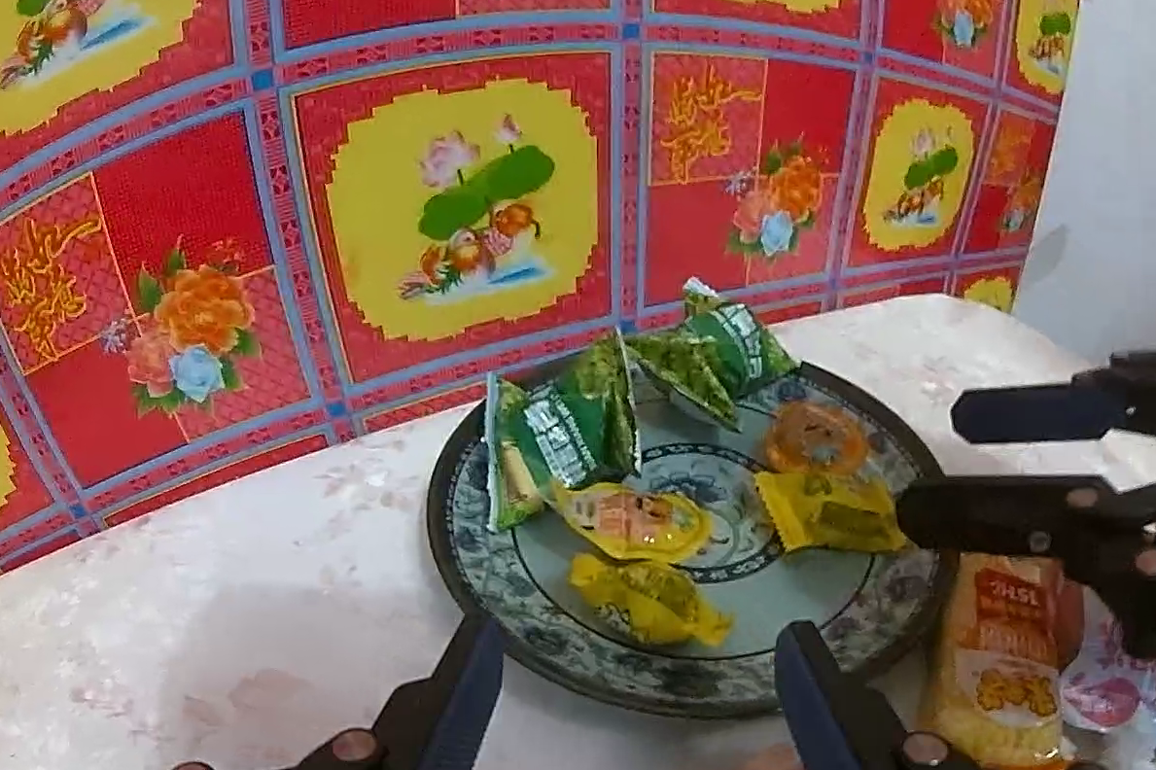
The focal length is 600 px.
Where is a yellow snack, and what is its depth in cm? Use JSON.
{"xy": [650, 600], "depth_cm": 15.1}
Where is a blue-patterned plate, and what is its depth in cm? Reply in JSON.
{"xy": [872, 609], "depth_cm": 16.1}
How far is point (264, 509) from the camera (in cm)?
20.1
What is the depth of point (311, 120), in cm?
16.4
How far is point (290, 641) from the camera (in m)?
0.16
